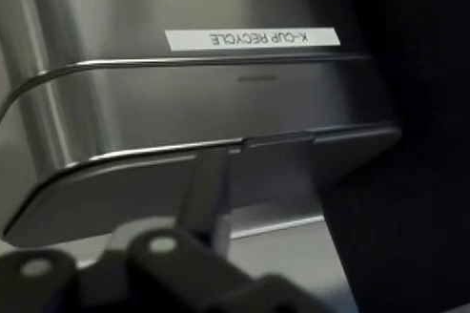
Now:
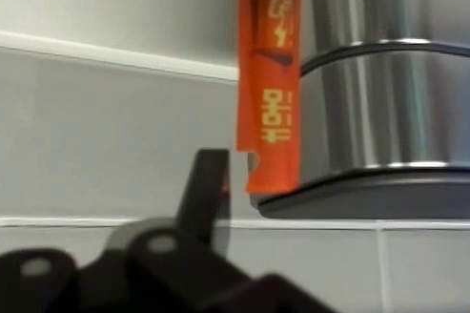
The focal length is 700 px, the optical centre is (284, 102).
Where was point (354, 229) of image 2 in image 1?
hidden
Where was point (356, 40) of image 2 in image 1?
[41, 71]
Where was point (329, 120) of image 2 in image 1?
[30, 143]
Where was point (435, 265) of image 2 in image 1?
hidden
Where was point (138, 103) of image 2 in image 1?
out of view
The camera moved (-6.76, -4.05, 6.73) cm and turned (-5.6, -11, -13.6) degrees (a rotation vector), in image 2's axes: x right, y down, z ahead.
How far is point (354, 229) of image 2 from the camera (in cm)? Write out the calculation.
In image 1: hidden, so can't triangulate
Estimated depth ≈ 51.0 cm
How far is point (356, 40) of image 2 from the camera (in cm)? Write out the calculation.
In image 1: (41, 71)
Lens distortion: small
Without the rotation = (41, 71) rotated by (5.6, 11, 13.6) degrees = (202, -34)
Parallax in x = 202 - 356 = -154 px
Pixels from centre = 202 - 284 = -82 px
Depth = (focal length * move right - pixels from centre * move ahead) / parallax = (700 * (-6.76) - (-82) * 6.73) / (-154) = (-4732 - (-551.86)) / (-154) = -4180.14 / (-154) = 27.1 cm
